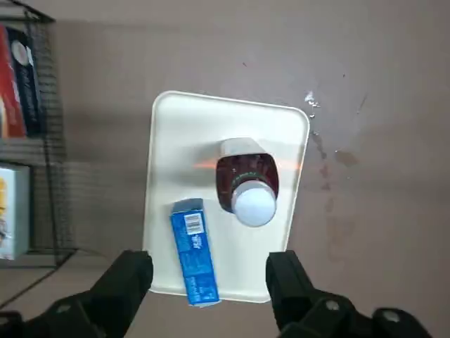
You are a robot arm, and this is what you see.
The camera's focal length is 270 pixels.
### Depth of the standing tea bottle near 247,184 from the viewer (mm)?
248 mm

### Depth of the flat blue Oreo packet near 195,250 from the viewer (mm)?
449 mm

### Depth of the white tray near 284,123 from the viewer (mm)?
466 mm

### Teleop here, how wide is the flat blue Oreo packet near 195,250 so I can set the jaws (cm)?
5.4 cm

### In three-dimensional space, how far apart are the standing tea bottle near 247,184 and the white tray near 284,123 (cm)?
25.1 cm

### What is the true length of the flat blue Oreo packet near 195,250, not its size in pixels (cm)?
18.6 cm

